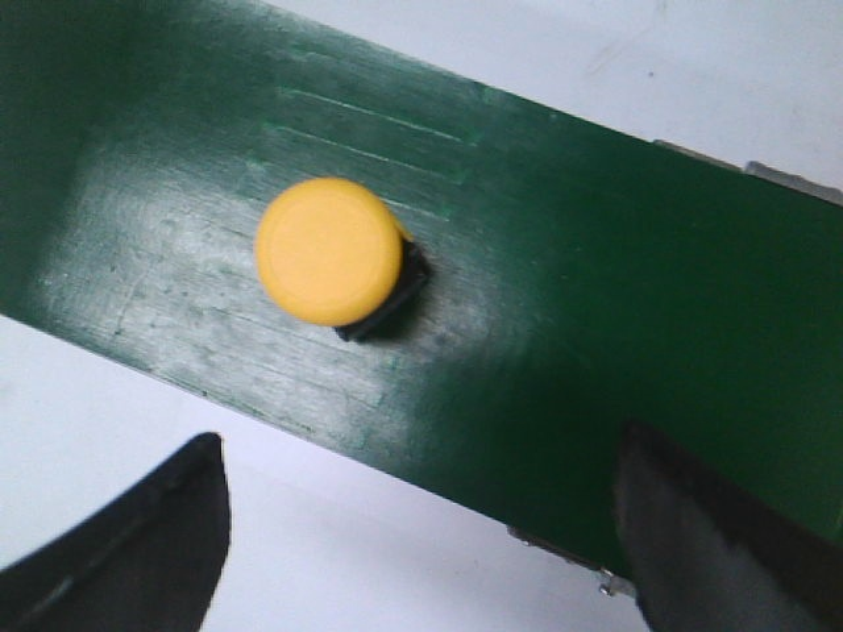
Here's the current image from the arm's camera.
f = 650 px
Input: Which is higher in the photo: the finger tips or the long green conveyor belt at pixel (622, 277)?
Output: The long green conveyor belt at pixel (622, 277) is higher in the photo.
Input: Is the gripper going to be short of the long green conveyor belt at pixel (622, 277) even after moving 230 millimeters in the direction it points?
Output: No.
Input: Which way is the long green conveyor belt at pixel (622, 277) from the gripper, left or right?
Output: The answer is right.
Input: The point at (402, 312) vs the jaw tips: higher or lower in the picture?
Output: The point at (402, 312) is higher in the picture.
